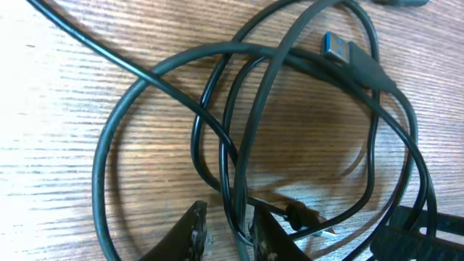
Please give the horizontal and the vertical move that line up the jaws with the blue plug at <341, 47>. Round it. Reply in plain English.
It needs 5 centimeters right and 6 centimeters up.
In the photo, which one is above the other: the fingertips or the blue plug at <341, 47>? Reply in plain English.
The blue plug at <341, 47> appears above the fingertips in the photo.
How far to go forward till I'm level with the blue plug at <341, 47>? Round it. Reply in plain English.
Around 4 centimeters forward.
